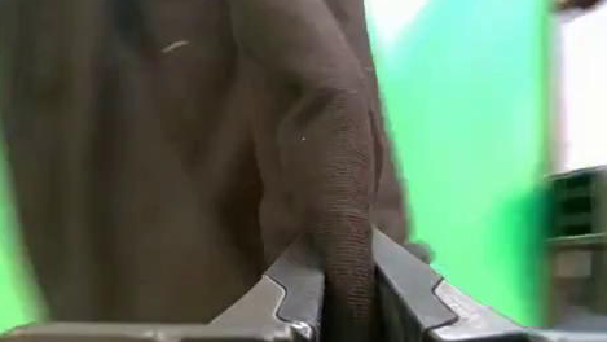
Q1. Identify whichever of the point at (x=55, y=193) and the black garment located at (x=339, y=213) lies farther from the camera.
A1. the point at (x=55, y=193)

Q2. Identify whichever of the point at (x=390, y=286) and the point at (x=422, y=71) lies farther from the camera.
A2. the point at (x=422, y=71)

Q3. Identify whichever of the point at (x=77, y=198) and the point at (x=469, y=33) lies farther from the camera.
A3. the point at (x=469, y=33)

